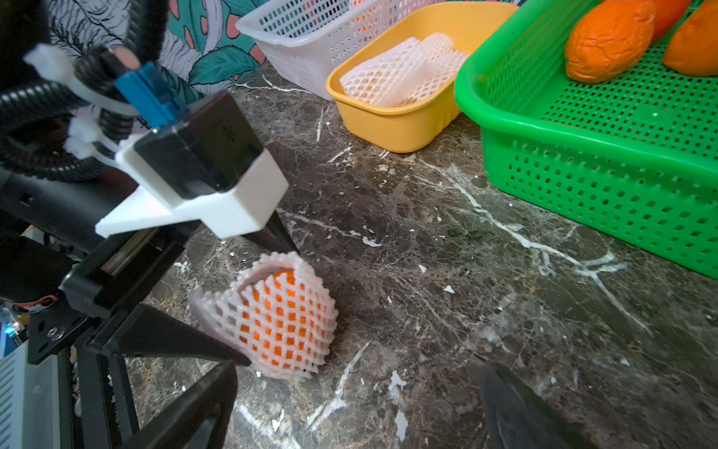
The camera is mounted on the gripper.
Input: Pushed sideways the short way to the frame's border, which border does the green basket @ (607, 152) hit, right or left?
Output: Right.
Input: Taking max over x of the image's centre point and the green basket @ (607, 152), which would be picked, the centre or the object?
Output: The object.
